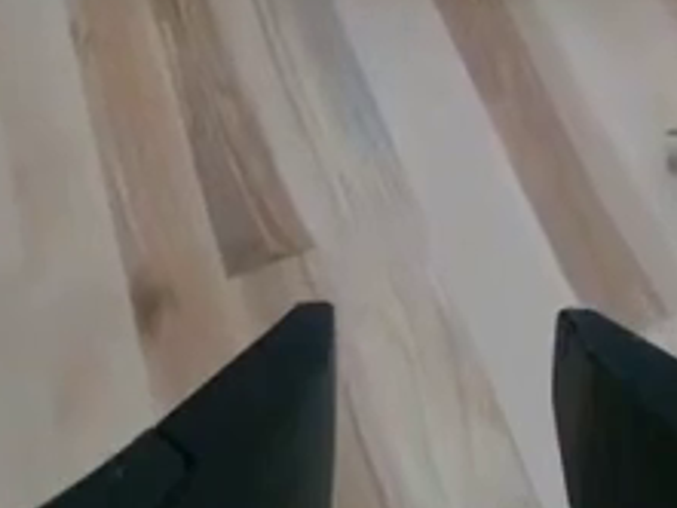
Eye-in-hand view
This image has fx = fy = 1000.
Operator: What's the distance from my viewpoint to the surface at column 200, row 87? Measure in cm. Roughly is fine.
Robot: ~48 centimetres.
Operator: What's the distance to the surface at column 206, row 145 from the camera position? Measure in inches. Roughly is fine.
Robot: ~18 inches.
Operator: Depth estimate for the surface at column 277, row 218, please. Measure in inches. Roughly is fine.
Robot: ~17 inches.
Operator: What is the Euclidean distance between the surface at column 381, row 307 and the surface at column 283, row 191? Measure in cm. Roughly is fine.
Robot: ~7 centimetres.
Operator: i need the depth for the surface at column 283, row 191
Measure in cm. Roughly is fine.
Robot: ~45 centimetres.
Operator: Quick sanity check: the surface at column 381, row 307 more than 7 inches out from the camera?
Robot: Yes.
